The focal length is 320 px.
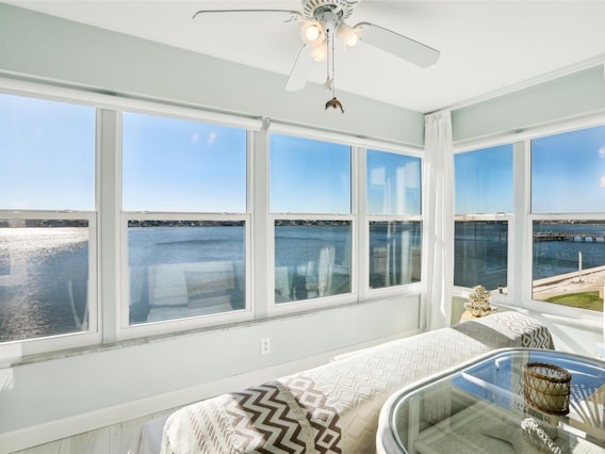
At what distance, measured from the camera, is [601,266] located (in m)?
2.62

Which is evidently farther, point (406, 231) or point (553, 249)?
point (406, 231)

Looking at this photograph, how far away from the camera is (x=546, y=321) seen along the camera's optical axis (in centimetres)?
275

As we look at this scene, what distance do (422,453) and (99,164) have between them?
7.30 ft

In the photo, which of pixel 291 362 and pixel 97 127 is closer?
pixel 97 127

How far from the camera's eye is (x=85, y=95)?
1.89 metres

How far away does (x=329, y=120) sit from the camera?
9.47ft

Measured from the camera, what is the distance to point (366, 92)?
297 cm

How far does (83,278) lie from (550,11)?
3142mm

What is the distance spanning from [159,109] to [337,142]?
1.52 m

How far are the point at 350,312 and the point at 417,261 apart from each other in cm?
113

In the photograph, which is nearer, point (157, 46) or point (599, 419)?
point (599, 419)

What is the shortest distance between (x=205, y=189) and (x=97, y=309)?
42.1 inches

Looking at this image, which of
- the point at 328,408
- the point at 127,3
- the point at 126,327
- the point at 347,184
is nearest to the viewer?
the point at 328,408

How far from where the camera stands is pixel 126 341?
2052mm

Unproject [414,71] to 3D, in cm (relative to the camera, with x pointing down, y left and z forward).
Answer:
(-120, -87, 256)

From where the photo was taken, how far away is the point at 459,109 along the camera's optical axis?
3383mm

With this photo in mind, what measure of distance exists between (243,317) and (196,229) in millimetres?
776

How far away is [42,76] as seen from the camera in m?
1.80

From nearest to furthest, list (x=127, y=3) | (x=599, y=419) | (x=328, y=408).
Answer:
(x=328, y=408) < (x=599, y=419) < (x=127, y=3)

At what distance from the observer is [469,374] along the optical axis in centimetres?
132

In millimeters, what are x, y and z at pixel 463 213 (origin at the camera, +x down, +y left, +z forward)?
(-141, -1702, 3513)

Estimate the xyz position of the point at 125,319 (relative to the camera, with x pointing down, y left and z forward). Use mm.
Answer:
(610, 1176, 2100)
